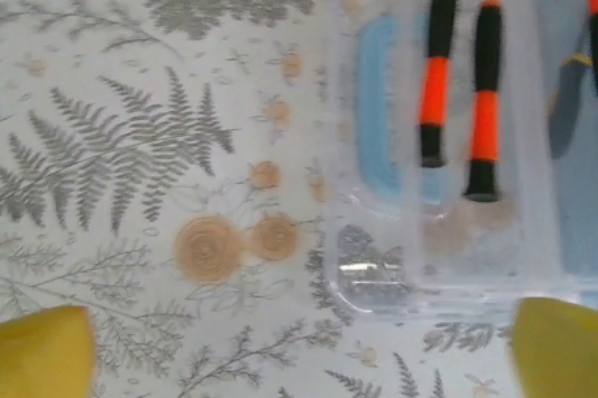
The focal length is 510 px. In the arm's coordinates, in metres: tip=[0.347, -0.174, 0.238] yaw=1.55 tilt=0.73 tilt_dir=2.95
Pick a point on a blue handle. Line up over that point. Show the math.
Blue handle: pixel (379, 107)
Going straight down, the gripper lands at: (248, 295)
Gap right in the image ~ 0.088 m
Gap up in the image ~ 0.121 m
Image right, in the arm's axes = (cos(yaw), sin(yaw)) = (cos(1.55), sin(1.55)) = (0.021, 1.000)
Image up, in the arm's axes = (-sin(yaw), cos(yaw)) = (-1.000, 0.021)
Move = gap right * image right + gap up * image up = 0.088 * (0.021, 1.000) + 0.121 * (-1.000, 0.021) = (-0.119, 0.091) m
Goal = tip + move = (0.347, -0.174) + (-0.119, 0.091) = (0.228, -0.083) m
Length of the move = sqrt((-0.119)**2 + 0.091**2) = 0.150 m
Lined up before the move (within 0.02 m)? 0.150 >= 0.02, so no
